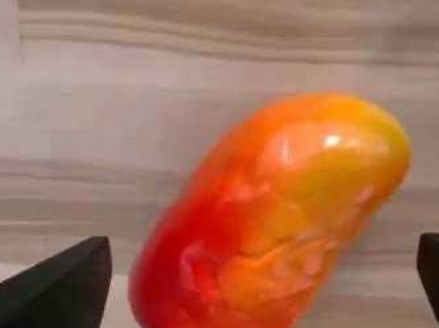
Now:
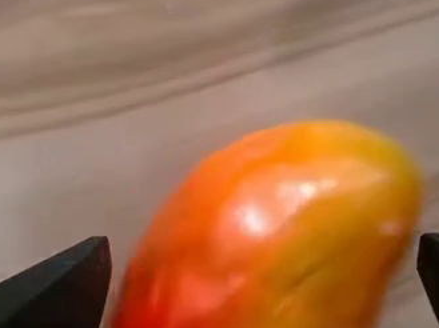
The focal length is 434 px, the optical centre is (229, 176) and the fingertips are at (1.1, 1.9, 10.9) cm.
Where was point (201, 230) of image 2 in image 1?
[253, 149]
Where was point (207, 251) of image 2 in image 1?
[253, 164]
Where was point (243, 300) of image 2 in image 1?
[266, 199]
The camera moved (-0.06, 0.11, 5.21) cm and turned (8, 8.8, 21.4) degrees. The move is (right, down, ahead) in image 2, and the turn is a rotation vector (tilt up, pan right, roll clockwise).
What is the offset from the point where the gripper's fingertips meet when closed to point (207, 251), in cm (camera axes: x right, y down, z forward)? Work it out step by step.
Match in image 1: (253, 164)
Lens distortion: small
Without the rotation = (253, 164) rotated by (-8, -8.8, -21.4) degrees = (193, 228)
Shift in y = 228 − 251 = -23 px
Pixels from centre = 228 − 176 = 52 px
Depth = (focal length × move down − pixels from centre × move ahead) ÷ shift = (434 × 0.11 − 52 × 5.21) ÷ (-23) = (47.74 − 270.92) ÷ (-23) = -223.18 ÷ (-23) = 9.7 cm
Right of the camera = (x − centre x) × depth ÷ focal length = (207 − 229) × 9.7 ÷ 434 = -0.5 cm
Down from the camera = (y − centre y) × depth ÷ focal length = (251 − 176) × 9.7 ÷ 434 = 1.7 cm
Offset = (right, down, depth) − fingertips = (-0.5, 1.7, 9.7) − (1.1, 1.9, 10.9) = (-1.6, -0.2, -1.2) cm
If I closed now, would that point be between the fingertips? yes
